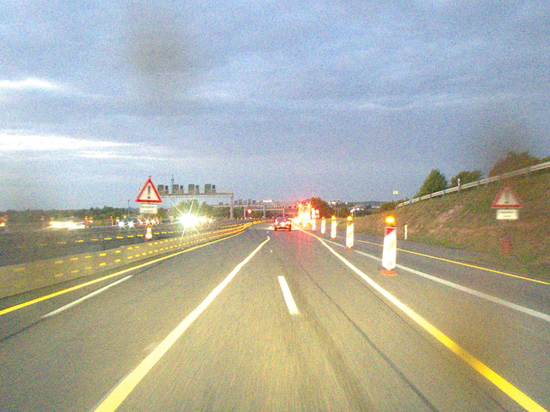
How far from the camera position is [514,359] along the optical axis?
691 cm

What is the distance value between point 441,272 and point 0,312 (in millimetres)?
11636

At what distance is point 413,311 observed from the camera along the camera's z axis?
10.5 m

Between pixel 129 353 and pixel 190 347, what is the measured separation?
717 millimetres

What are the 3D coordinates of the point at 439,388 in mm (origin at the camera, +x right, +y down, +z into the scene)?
(1489, 1573, 5843)

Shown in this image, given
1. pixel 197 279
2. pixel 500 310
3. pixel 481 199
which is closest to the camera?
pixel 500 310

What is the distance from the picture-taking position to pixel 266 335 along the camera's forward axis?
8.32 m

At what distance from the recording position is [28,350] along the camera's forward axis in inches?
290

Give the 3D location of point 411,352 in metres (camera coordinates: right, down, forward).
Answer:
(1.53, 1.57, 7.29)

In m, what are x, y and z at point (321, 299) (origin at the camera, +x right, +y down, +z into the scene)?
(0.85, 1.64, 11.98)

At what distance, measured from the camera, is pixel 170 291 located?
42.6 feet

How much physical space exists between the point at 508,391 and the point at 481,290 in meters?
8.26

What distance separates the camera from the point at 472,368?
653 centimetres

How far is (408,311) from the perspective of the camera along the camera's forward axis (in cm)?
1045

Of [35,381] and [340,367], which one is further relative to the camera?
[340,367]

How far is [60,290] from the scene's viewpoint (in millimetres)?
13177

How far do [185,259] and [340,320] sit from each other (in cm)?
1375

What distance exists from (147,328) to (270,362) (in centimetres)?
263

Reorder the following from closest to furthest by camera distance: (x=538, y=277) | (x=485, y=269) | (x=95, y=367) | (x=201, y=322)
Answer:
(x=95, y=367)
(x=201, y=322)
(x=538, y=277)
(x=485, y=269)

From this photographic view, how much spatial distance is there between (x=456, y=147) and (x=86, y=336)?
20.4m

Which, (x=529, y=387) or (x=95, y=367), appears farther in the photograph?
(x=95, y=367)

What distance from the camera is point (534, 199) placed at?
3456cm
